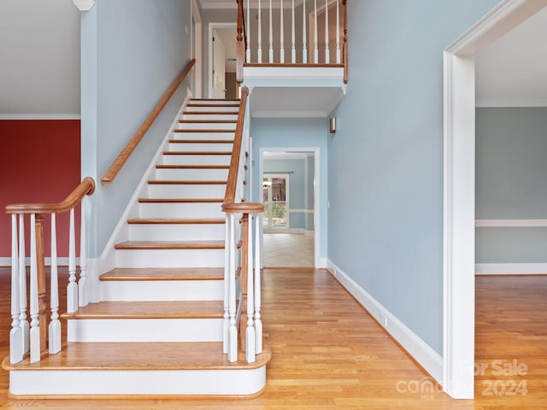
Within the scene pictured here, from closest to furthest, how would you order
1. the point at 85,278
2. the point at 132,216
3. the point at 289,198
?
the point at 85,278 < the point at 132,216 < the point at 289,198

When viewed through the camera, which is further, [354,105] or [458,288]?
[354,105]

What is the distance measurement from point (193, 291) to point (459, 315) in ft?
5.49

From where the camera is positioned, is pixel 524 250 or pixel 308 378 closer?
pixel 308 378

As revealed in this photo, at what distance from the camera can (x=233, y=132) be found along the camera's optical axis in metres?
3.85

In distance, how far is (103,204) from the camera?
231 centimetres

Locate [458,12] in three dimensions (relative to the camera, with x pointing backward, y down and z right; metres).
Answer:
(-1.67, -1.04, 1.00)

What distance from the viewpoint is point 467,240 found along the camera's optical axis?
5.57 feet

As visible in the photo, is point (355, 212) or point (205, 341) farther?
point (355, 212)

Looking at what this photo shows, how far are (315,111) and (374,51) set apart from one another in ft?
6.26

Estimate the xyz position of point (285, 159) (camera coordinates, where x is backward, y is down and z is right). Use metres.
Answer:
(-10.79, -1.60, 0.40)

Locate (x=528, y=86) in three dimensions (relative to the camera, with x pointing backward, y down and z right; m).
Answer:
(-3.82, -1.46, 3.15)

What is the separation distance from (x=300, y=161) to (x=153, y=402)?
958cm

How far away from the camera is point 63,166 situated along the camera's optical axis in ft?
15.5

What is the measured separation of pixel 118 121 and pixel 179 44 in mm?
2542

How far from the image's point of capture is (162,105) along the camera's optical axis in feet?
10.4

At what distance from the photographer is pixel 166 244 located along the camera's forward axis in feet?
8.13

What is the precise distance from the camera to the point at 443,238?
70.5 inches

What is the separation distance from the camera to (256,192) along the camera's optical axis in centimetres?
482

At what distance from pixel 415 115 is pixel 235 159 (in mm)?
1288

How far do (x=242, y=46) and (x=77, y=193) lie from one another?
8.56 feet

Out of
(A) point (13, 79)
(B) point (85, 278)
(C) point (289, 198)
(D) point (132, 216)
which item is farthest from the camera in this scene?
(C) point (289, 198)

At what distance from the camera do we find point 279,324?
269 centimetres
